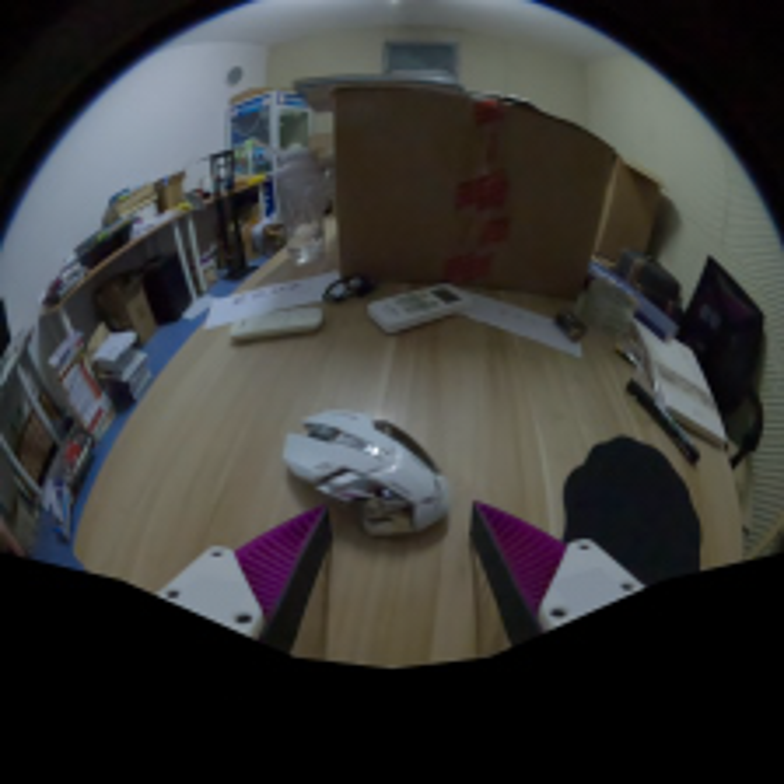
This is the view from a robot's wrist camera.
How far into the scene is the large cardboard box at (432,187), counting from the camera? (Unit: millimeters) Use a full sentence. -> The camera is separated from the large cardboard box at (432,187) by 339 millimeters.
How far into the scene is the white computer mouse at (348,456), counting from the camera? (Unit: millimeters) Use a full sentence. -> The camera is separated from the white computer mouse at (348,456) by 189 millimeters.
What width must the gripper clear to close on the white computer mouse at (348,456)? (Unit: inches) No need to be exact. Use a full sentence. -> The real width of the white computer mouse at (348,456) is roughly 2 inches.
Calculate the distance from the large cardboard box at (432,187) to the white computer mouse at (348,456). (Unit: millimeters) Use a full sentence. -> A string stretched from the large cardboard box at (432,187) to the white computer mouse at (348,456) would measure 356 millimeters.
